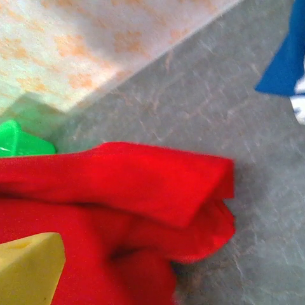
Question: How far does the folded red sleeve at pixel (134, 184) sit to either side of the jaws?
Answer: Left by 4.8 cm

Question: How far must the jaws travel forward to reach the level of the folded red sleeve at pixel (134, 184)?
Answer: 11.9 cm

